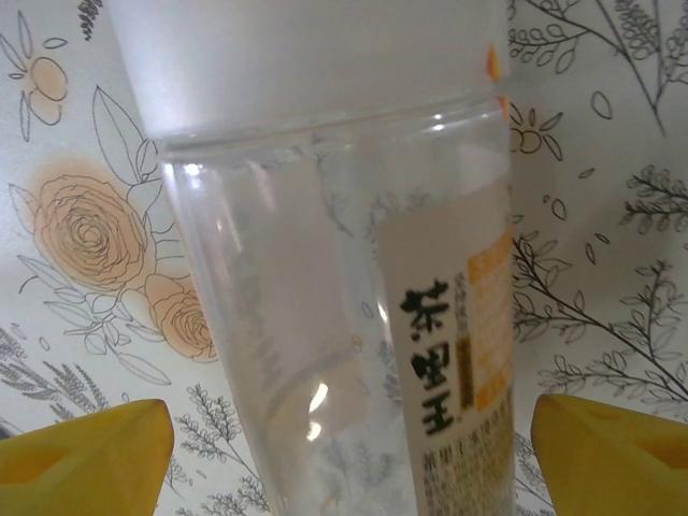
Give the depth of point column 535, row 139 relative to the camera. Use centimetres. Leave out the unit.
9.4
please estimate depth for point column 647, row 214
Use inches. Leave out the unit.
3.8
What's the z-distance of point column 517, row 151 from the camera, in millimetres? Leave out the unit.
95
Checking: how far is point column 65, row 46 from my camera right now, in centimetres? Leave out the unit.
10.5
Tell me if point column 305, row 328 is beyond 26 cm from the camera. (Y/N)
N
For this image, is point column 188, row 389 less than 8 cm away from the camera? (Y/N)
N
